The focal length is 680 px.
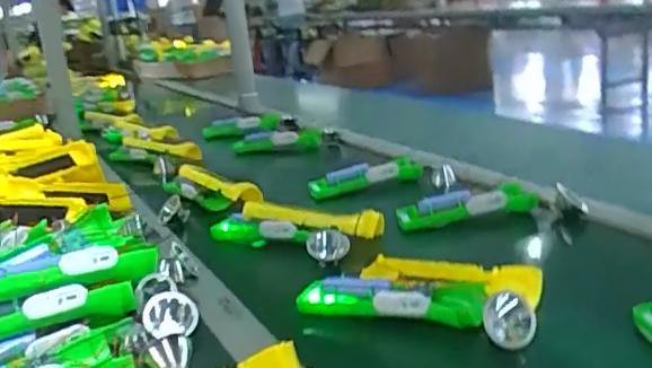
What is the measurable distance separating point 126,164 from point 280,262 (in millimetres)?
691

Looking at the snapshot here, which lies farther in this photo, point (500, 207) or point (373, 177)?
point (373, 177)

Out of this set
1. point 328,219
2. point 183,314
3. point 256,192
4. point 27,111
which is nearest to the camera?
point 183,314

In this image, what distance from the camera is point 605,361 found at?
554 millimetres

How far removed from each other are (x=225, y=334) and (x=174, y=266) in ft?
0.301

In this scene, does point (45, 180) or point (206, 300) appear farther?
point (45, 180)

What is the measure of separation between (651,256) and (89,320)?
53.1 cm

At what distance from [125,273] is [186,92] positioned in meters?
2.277

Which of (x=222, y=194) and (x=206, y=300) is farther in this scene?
(x=222, y=194)

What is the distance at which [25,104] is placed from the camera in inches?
82.53

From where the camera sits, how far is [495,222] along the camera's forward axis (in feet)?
2.773

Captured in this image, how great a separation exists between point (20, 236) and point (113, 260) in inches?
7.86

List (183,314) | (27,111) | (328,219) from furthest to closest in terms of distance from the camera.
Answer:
(27,111), (328,219), (183,314)

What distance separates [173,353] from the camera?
54.8 centimetres

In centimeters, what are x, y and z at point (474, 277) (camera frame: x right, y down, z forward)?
(13.9, 8.7, 64.2)

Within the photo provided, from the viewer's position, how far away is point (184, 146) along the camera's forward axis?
1315mm

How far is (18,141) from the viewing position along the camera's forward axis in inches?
42.03

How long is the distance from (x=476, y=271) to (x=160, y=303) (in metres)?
0.292

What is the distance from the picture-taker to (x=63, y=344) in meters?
0.571

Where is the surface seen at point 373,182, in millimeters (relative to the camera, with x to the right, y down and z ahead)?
(72, -3, 1023)

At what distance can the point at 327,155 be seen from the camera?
1.413 meters

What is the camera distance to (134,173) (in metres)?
1.432

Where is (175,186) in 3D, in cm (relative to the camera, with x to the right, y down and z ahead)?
(-24.2, 0.5, 109.7)
